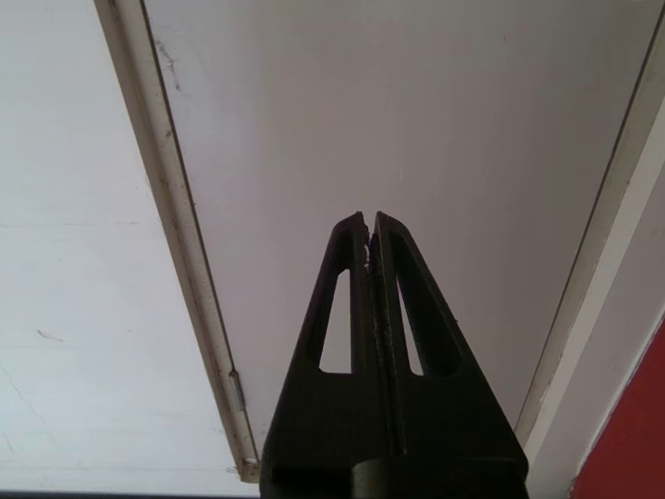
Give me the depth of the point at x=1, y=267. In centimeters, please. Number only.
64.0
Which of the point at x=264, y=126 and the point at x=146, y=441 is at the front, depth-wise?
point at x=264, y=126
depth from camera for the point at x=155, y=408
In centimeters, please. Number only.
83.1
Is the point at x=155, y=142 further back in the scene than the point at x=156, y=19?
yes
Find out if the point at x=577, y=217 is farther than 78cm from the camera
no
